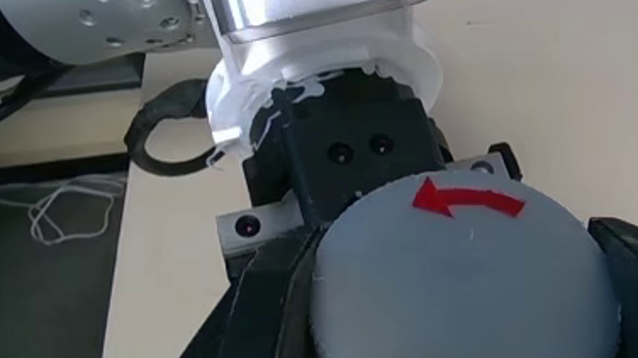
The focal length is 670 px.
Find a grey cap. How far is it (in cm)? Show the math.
Pixel: (467, 309)
Edge pixels: (313, 315), (618, 315)
Size in the image = 618 - 313 = 305 px
Physical size: about 4.7 cm
Distance from the camera = focal length * physical size / size in the image = 670 * 4.7 / 305 = 10.3 cm
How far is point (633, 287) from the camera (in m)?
0.103
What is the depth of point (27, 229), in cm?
113.6
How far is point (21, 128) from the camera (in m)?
1.113
